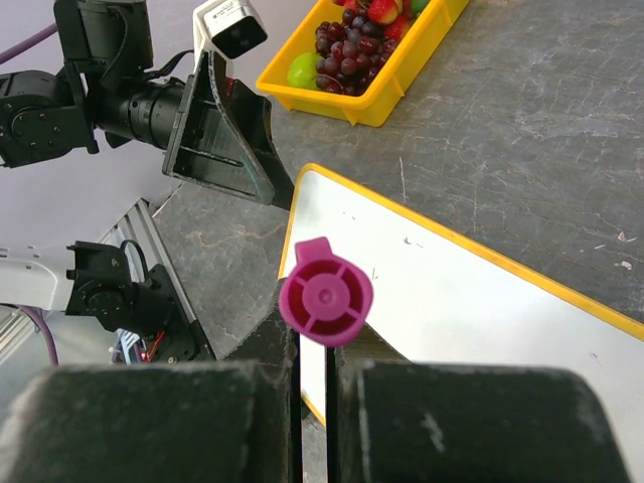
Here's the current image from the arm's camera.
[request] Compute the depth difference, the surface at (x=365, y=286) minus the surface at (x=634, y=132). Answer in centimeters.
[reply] -27.4 centimeters
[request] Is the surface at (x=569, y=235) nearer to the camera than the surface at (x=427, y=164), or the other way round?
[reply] the surface at (x=569, y=235)
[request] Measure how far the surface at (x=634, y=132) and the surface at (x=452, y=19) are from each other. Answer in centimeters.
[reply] 29.2 centimeters
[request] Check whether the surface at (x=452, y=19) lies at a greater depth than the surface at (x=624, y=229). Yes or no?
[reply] yes
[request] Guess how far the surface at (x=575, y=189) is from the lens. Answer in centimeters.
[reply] 35.4 centimeters
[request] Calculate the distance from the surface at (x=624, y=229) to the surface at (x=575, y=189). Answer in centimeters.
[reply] 5.5 centimeters
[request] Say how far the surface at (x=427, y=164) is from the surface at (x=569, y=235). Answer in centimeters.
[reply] 17.0 centimeters
